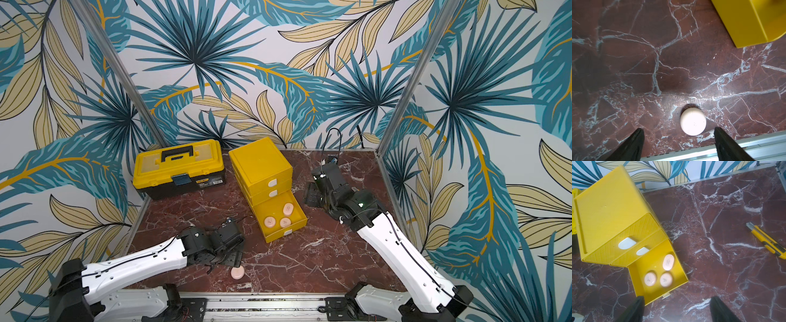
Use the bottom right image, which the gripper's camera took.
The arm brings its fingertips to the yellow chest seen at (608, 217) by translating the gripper 17.3 centimetres left, 3.8 centimetres up and 18.2 centimetres forward.
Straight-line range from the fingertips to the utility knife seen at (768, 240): 40.7 centimetres.
